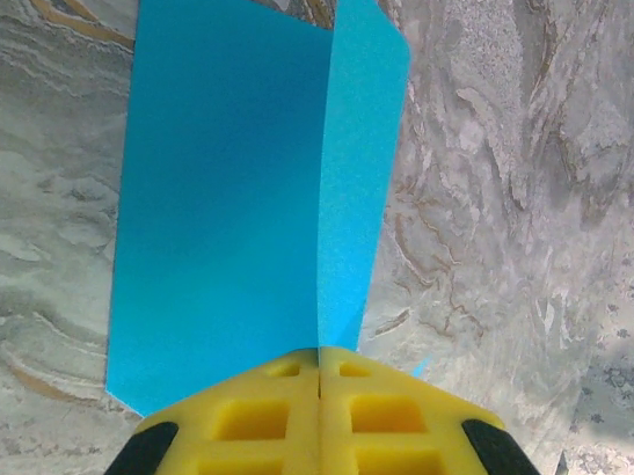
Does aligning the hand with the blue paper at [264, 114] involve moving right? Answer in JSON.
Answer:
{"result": false}
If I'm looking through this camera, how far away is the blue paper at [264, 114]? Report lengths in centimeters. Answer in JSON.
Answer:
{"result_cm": 12.0}
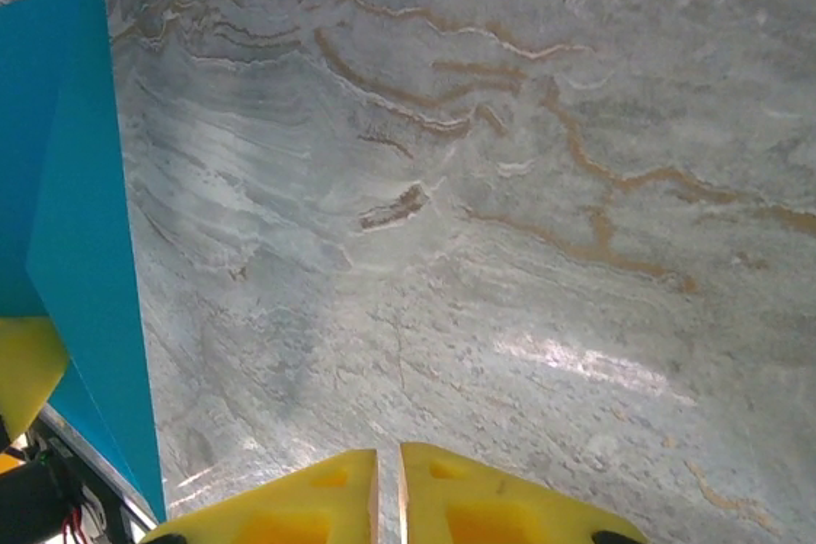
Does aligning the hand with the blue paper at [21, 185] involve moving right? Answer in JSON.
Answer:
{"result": false}
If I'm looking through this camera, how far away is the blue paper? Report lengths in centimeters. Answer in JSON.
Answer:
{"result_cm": 17.0}
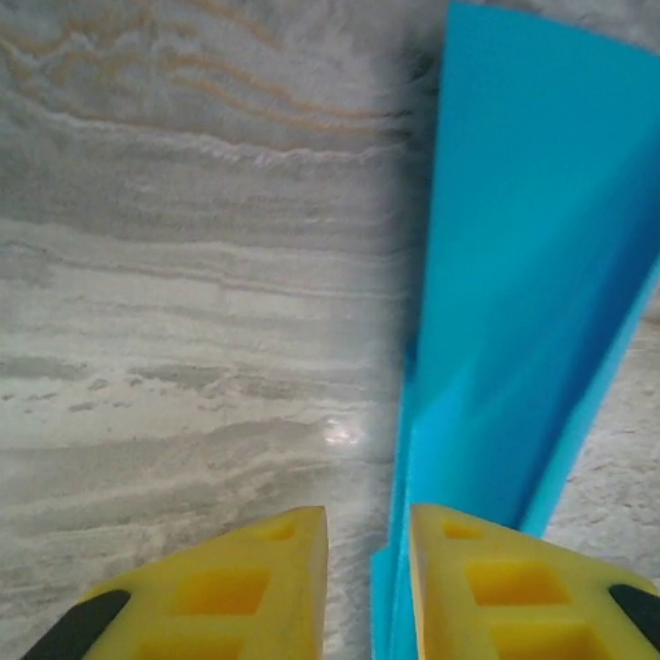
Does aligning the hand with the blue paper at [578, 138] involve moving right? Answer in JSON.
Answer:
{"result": true}
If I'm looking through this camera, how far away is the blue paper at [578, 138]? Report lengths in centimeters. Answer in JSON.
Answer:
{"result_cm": 10.7}
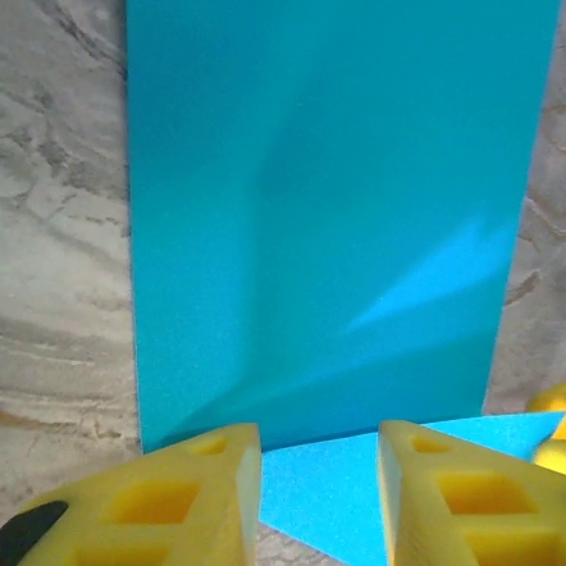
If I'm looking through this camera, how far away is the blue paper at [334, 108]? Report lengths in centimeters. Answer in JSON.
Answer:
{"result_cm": 9.8}
